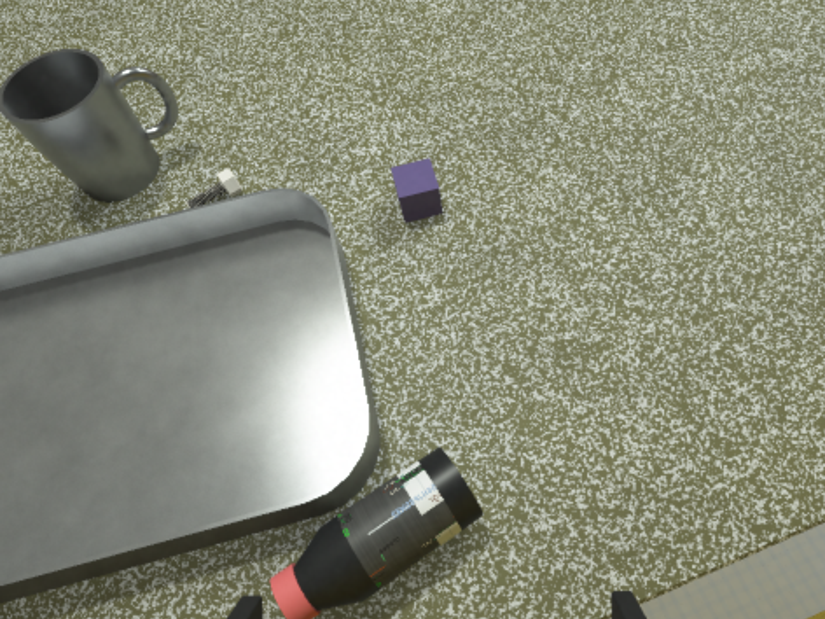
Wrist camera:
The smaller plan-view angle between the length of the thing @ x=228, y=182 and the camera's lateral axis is 35 degrees.
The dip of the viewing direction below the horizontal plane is 60 degrees.
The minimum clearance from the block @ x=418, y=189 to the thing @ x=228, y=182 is 5.0 inches.
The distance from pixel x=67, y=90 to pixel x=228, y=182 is 5.8 inches.
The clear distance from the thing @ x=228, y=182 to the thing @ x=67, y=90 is 2.0 inches.
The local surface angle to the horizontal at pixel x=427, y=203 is 90 degrees.
